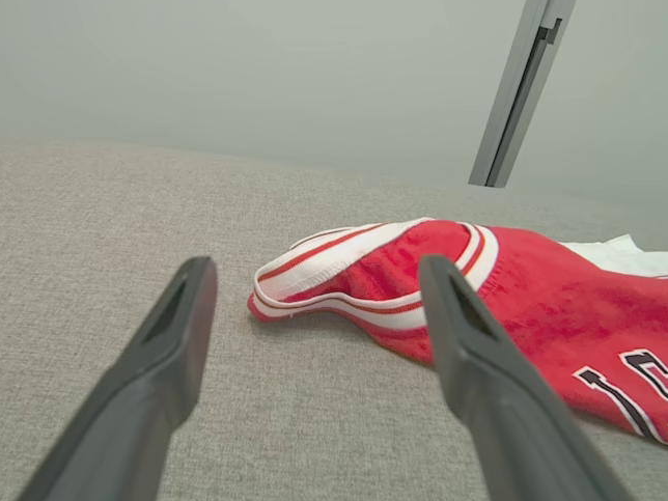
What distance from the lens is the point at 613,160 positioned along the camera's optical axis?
0.80 m

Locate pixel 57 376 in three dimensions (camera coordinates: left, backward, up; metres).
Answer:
(0.121, -0.230, -0.055)

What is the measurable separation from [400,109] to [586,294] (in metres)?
0.52

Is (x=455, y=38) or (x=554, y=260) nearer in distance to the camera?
(x=554, y=260)

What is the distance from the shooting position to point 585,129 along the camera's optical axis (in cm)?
77.1

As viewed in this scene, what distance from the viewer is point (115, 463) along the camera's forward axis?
6.4cm

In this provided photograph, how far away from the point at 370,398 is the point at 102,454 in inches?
7.43

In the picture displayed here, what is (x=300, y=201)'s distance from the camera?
1.312 ft

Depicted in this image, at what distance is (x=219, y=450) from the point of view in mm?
213

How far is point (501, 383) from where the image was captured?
0.07m

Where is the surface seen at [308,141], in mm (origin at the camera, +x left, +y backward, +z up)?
(37, -760, 161)

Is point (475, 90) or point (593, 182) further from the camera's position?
point (593, 182)

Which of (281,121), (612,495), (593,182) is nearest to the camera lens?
(612,495)

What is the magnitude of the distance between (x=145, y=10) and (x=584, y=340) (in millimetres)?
646

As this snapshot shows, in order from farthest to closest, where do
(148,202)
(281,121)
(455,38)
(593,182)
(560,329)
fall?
1. (593,182)
2. (281,121)
3. (455,38)
4. (148,202)
5. (560,329)

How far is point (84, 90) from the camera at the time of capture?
707 mm

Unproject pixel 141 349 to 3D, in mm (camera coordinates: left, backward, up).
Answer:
(29, -80, -15)

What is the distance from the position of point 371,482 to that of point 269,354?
76mm

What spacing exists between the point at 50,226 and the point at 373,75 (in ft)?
1.66

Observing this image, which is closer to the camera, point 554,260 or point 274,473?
point 274,473

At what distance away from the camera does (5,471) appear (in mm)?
195

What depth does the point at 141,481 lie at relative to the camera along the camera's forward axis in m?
0.07

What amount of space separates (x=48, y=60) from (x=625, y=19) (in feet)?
2.62
